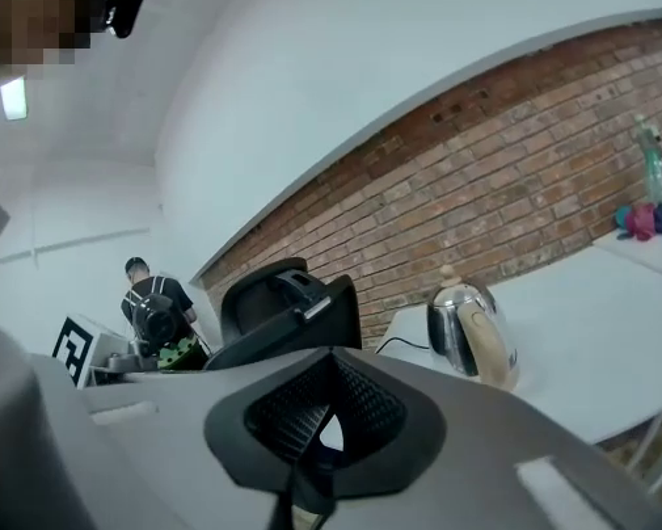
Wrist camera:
> Estimate the distance between the camera and the spot at pixel (428, 257). Answer in centimeters.
72.2 cm
> depth from camera for the kettle near (469, 329)
Answer in centimeters.
22.7 cm
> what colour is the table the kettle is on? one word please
white
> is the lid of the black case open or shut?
it's open.
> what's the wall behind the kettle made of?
bare brick
